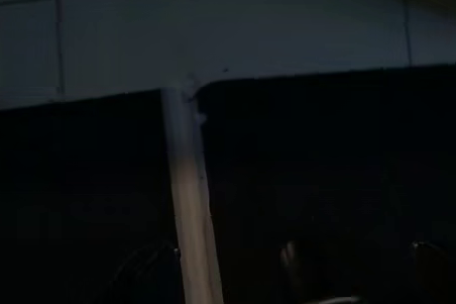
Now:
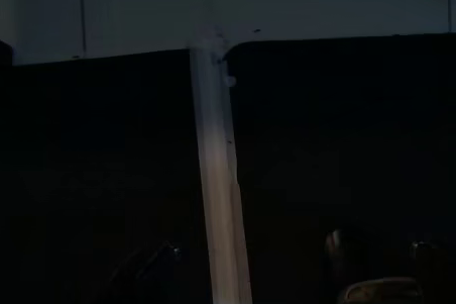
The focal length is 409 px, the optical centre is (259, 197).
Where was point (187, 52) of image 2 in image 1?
[158, 92]
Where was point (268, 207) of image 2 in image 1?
[241, 239]
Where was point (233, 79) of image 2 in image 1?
[204, 116]
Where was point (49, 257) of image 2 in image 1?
[27, 294]
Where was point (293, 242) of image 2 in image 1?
[266, 274]
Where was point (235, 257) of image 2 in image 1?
[210, 289]
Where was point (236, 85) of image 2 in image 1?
[207, 121]
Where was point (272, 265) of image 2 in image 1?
[247, 296]
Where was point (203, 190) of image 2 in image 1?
[177, 224]
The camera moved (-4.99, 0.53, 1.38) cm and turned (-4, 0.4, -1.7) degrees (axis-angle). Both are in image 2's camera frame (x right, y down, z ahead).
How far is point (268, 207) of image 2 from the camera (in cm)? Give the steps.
Match in image 1: (241, 239)
Lens distortion: small
Without the rotation = (241, 239) rotated by (4, -0.4, 1.7) degrees = (237, 210)
Parallax in x = 237 − 268 = -31 px
Pixels from centre = 237 − 259 = -22 px
Depth = (focal length × move right − pixels from centre × move ahead) ÷ parallax = (409 × (-4.99) − (-22) × 1.38) ÷ (-31) = (-2040.91 − (-30.36)) ÷ (-31) = -2010.55 ÷ (-31) = 64.9 cm
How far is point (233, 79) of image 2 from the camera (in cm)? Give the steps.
Match in image 1: (204, 116)
Lens distortion: small
Without the rotation = (204, 116) rotated by (4, -0.4, 1.7) degrees = (203, 84)
Parallax in x = 203 − 233 = -30 px
Pixels from centre = 203 − 259 = -56 px
Depth = (focal length × move right − pixels from centre × move ahead) ÷ parallax = (409 × (-4.99) − (-56) × 1.38) ÷ (-30) = (-2040.91 − (-77.28)) ÷ (-30) = -1963.63 ÷ (-30) = 65.5 cm
